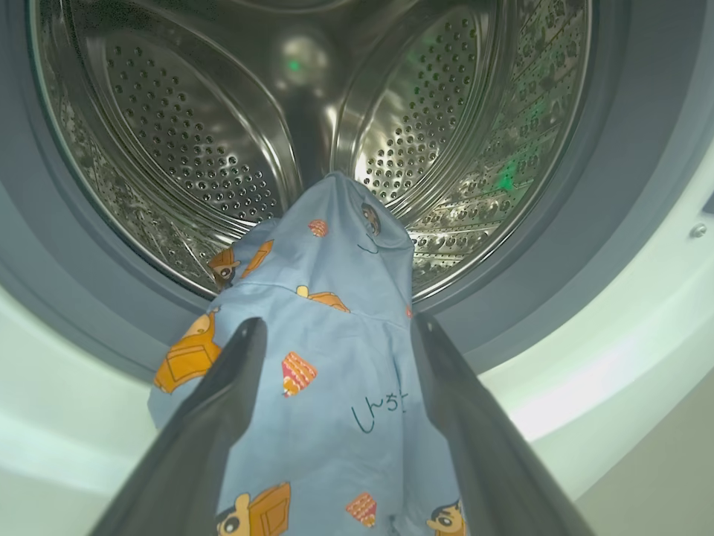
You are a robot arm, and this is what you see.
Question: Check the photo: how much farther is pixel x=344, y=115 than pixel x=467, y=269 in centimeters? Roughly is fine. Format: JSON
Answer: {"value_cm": 15}

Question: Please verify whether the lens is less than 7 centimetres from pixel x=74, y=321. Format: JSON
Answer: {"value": false}

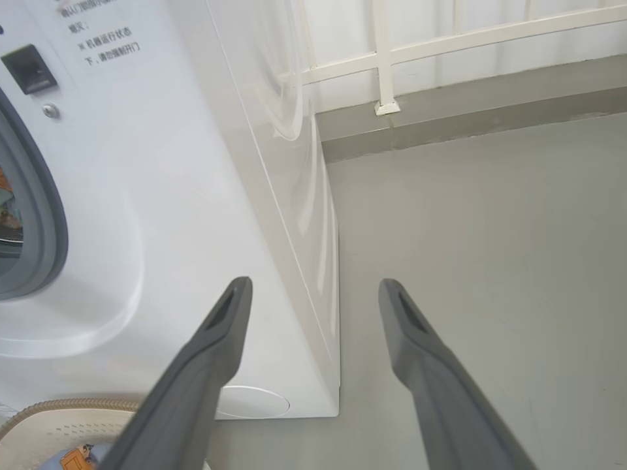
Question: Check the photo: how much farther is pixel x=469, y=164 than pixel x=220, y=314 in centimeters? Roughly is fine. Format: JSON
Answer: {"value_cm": 59}

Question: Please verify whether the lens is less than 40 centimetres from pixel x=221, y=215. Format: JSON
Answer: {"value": true}

